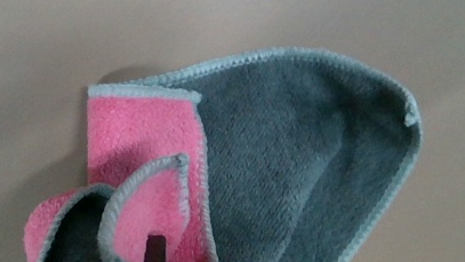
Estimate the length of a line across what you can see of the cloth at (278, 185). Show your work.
Physical size ≈ 13.1 cm
Opposite edges: (74, 190), (402, 182)
Size in pixels = √((402 − 74)² + (190 − 182)²) = 328 px
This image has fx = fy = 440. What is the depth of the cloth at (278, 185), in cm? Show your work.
Distance = focal length × physical size ÷ size in pixels = 440 × 13.1 ÷ 328 = 17.6 cm
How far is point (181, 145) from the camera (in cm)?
17.2
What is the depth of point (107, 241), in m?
0.119
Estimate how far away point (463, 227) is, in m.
0.238
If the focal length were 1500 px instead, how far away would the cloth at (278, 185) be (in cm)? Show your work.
Distance = focal length × physical size ÷ size in pixels = 1500 × 13.1 ÷ 328 = 59.9 cm
